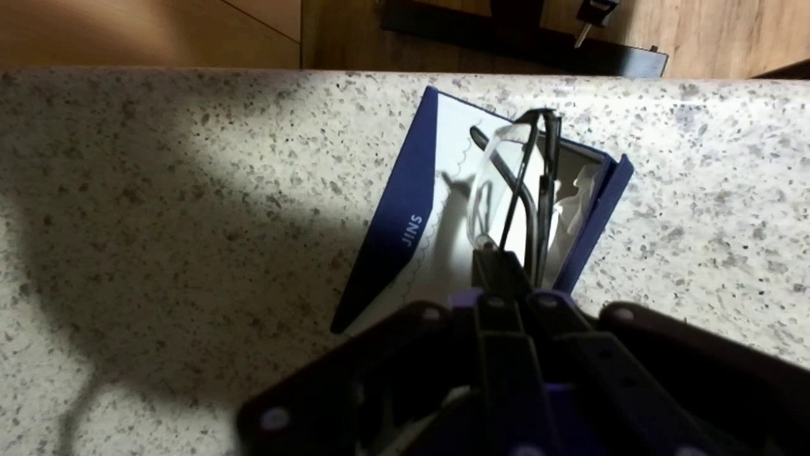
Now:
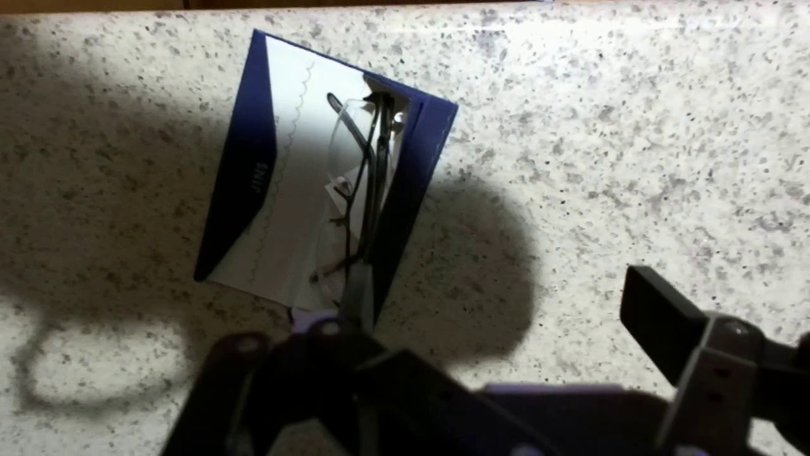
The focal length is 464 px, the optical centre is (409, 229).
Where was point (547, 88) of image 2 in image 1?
[750, 167]
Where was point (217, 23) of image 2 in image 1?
[405, 83]
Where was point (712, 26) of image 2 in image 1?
out of view
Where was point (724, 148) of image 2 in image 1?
out of view
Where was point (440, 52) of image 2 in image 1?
[632, 124]
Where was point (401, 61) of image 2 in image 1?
[589, 130]
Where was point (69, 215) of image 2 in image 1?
[228, 256]
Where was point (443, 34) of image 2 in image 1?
[637, 106]
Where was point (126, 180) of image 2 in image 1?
[289, 227]
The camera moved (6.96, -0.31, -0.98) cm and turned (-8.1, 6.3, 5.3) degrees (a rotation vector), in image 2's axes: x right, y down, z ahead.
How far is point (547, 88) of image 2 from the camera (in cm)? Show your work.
Match in image 1: (750, 167)
Lens distortion: small
Corrected for the turn = (750, 167) rotated by (8.1, -6.3, -5.3) degrees = (677, 77)
Disparity in x = 677 - 547 = 130 px
Pixels from centre = 677 - 409 = 268 px
Depth = (focal length * move right - pixels from centre * move ahead) / disparity = (464 * 6.96 - 268 * (-0.98)) / 130 = (3229.44 - (-262.64)) / 130 = 3492.08 / 130 = 26.9 cm
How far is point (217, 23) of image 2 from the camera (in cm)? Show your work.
Match in image 1: (405, 83)
Lens distortion: small
Corrected for the turn = (405, 83) rotated by (8.1, -6.3, -5.3) degrees = (334, 9)
Disparity in x = 334 - 217 = 117 px
Pixels from centre = 334 - 409 = -75 px
Depth = (focal length * move right - pixels from centre * move ahead) / disparity = (464 * 6.96 - (-75) * (-0.98)) / 117 = (3229.44 - 73.5) / 117 = 3155.94 / 117 = 27.0 cm
